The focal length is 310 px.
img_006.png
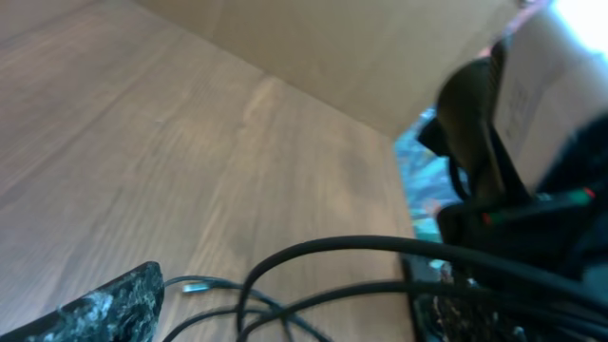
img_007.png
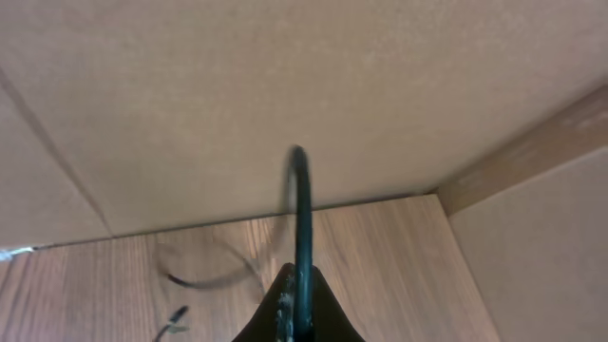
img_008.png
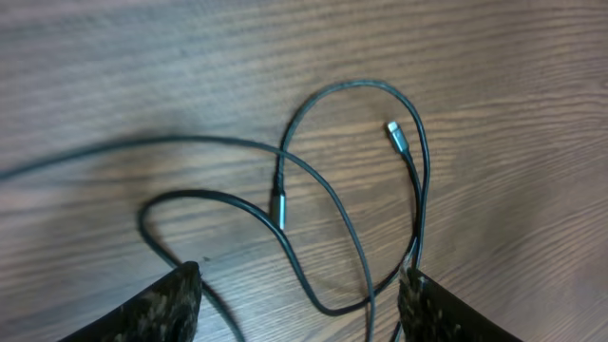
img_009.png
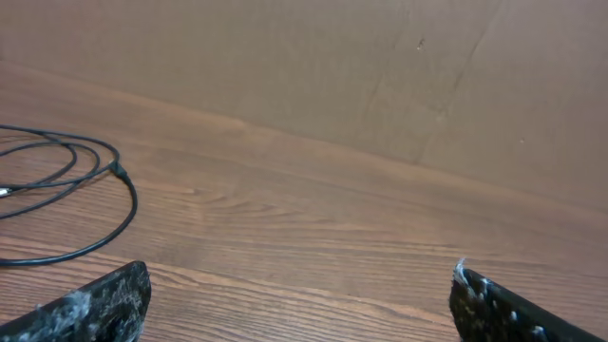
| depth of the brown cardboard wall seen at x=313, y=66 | 0.561 m. |
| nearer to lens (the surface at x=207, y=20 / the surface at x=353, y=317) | The surface at x=353, y=317. |
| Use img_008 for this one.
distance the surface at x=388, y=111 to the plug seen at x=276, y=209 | 0.126 m. |
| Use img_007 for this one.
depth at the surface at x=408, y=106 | 0.337 m. |
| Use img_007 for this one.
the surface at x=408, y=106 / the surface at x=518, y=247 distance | 0.361 m. |
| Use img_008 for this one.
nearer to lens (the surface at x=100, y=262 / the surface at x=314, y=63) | The surface at x=100, y=262. |
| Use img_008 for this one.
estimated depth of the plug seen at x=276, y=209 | 0.226 m. |
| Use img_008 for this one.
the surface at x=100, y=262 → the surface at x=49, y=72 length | 0.113 m. |
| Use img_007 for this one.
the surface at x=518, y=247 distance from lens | 0.514 m. |
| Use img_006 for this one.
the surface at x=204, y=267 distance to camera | 0.395 m. |
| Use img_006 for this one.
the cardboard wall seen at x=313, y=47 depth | 0.781 m. |
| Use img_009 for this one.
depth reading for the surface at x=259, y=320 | 0.263 m. |
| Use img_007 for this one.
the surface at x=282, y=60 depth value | 0.227 m. |
